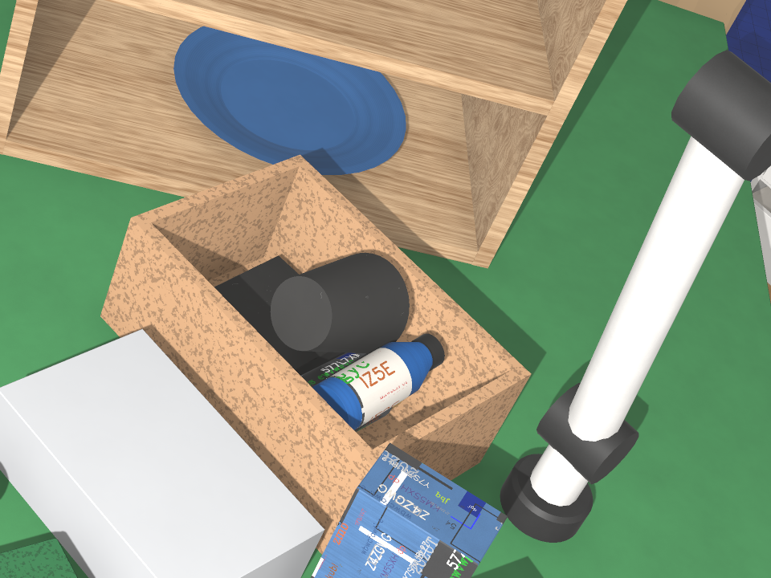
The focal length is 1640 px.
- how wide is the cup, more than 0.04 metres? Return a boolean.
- true
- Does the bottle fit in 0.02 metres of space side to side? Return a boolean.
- false
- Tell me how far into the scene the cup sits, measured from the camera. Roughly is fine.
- 1.3 metres
